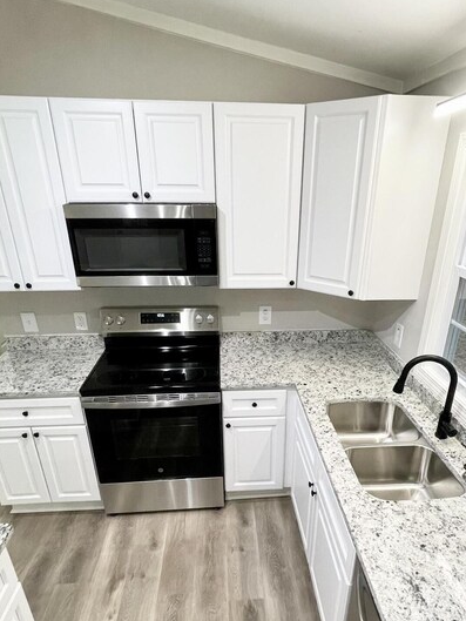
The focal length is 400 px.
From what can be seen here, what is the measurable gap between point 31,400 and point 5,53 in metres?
1.75

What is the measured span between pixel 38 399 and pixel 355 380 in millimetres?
1662

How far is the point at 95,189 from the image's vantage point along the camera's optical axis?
217 cm

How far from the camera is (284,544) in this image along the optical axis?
6.72ft

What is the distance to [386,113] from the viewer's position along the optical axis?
1816mm

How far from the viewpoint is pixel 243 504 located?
237 centimetres

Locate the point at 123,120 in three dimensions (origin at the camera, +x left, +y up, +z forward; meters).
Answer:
(0.49, 0.84, 2.10)

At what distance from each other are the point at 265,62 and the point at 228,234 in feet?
3.10

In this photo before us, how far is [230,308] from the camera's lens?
8.65 feet

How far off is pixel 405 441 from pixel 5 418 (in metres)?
2.01

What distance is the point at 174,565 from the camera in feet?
6.38

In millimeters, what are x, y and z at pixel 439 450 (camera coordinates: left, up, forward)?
(-817, -556, 1452)

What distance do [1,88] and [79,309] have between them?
1159 mm

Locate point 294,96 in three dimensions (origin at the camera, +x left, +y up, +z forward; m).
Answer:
(-0.35, 1.13, 2.44)

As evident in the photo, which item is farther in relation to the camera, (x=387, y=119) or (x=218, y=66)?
(x=218, y=66)

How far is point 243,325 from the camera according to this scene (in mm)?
2671

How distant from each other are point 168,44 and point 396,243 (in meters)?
1.56

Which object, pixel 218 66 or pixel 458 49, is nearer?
pixel 458 49

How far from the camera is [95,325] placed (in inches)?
104

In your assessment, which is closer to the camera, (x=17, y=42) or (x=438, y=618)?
(x=438, y=618)

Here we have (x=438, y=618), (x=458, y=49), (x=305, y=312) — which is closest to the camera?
(x=438, y=618)

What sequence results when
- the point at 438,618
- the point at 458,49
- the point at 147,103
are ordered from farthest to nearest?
the point at 147,103 → the point at 458,49 → the point at 438,618

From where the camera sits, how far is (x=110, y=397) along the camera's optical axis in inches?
81.2
